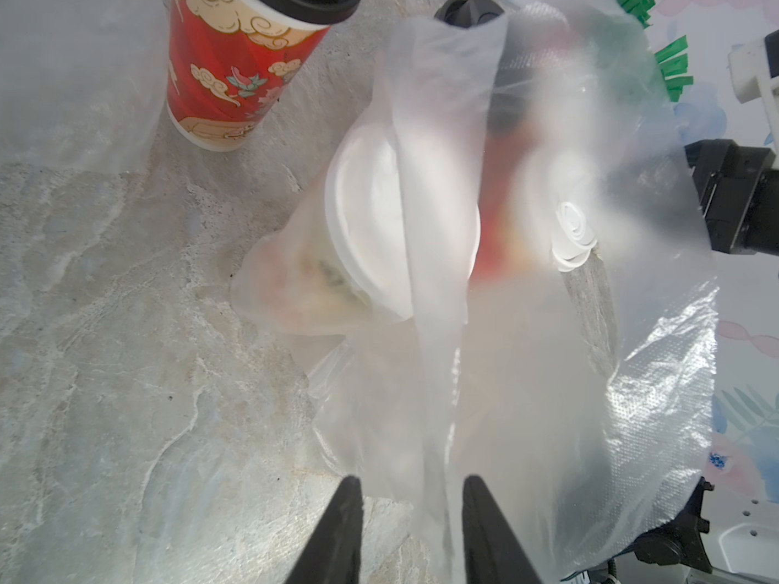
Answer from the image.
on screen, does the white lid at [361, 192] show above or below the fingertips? above
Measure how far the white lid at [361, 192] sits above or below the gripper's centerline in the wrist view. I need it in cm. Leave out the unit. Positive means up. 4.8
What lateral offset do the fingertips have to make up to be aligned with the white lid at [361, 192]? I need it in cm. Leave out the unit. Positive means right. -2.4
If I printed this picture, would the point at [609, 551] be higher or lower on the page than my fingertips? lower
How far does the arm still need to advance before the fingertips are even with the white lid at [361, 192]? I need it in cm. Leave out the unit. 9.4
